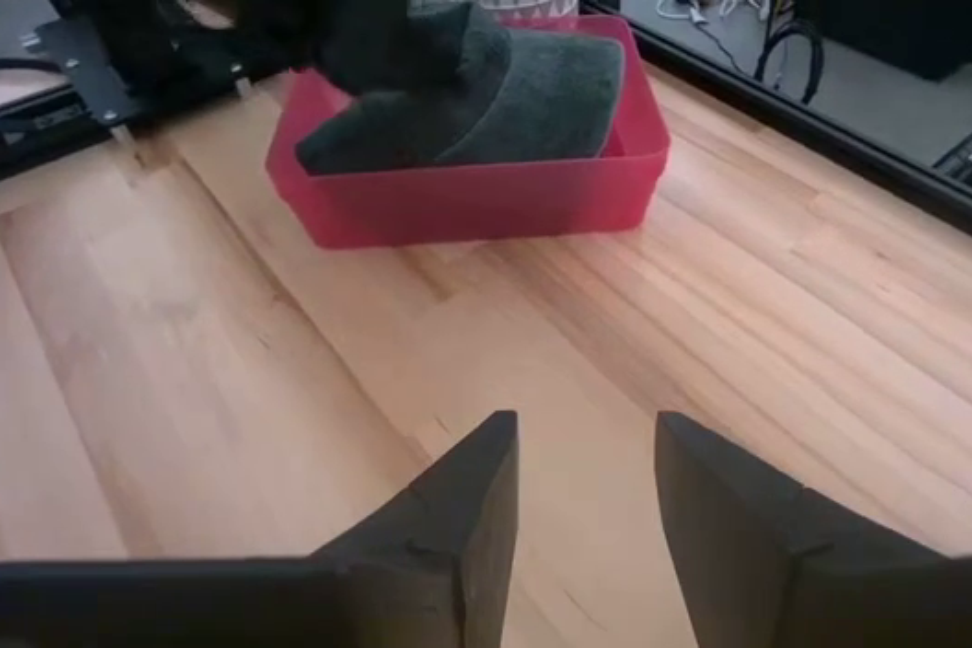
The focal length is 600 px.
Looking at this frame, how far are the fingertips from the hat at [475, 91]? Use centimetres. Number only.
31.2
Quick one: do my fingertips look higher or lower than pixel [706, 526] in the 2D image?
higher
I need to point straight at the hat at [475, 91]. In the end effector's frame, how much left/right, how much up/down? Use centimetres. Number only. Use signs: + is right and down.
(-4.8, -6.7)
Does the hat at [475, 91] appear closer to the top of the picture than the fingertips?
yes
